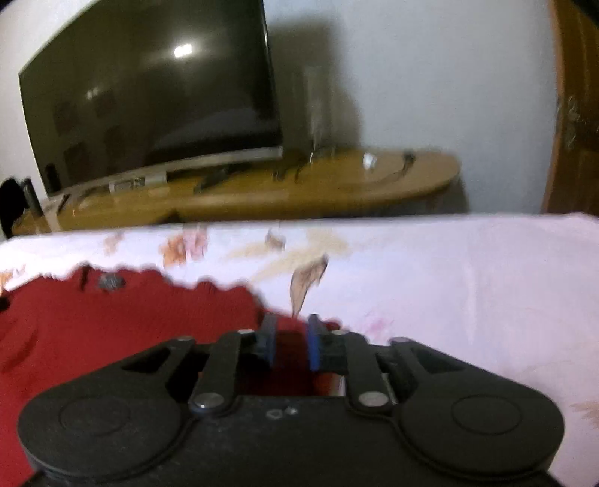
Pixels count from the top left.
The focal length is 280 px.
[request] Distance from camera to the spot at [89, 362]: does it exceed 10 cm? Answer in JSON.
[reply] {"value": true}
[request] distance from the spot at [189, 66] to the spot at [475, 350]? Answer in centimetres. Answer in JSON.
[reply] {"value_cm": 82.6}
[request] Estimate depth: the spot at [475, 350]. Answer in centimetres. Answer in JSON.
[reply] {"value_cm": 14.4}
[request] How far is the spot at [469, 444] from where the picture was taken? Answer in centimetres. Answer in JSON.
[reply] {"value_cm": 3.6}
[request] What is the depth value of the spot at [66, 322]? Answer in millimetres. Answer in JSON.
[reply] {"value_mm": 186}
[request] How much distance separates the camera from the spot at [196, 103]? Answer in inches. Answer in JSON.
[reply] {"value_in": 25.7}
